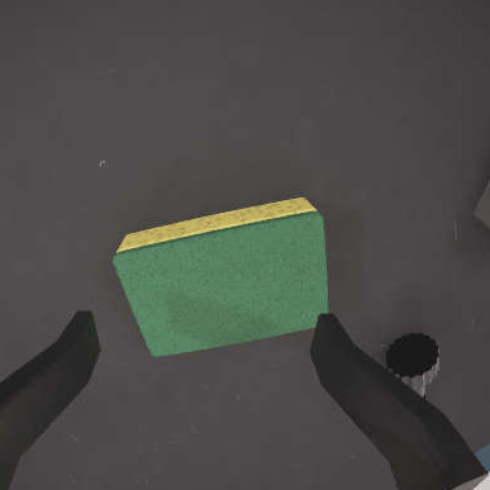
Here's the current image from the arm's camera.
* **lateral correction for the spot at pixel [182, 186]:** left
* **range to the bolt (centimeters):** 17.9
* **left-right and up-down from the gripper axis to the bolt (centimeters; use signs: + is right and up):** 13.5, -5.6
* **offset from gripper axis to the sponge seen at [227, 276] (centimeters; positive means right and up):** 1.0, 0.9
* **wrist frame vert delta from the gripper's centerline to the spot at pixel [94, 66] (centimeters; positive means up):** 10.4
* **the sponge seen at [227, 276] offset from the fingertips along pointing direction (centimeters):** 3.0
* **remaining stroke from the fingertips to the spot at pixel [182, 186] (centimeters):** 5.7
